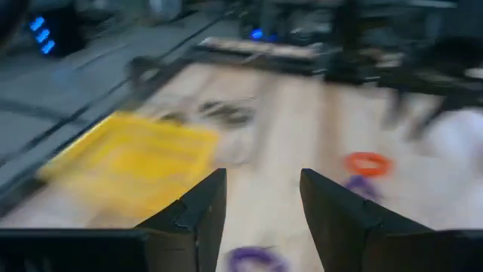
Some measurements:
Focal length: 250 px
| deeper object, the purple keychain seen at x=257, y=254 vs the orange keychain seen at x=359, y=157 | the orange keychain |
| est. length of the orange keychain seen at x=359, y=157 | 0.064 metres |
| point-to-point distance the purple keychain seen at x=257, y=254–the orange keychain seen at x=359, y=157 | 0.207 metres |
